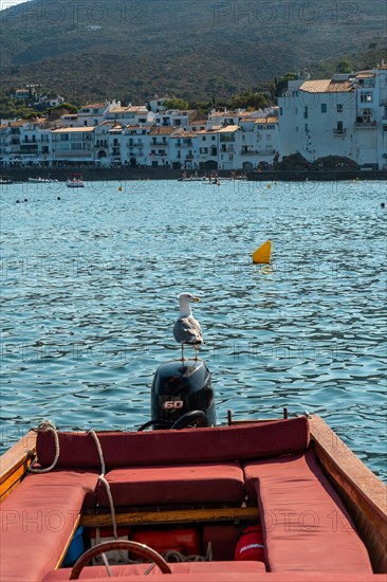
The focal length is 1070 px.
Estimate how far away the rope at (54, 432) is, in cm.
783.2
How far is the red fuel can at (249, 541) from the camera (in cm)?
690.0
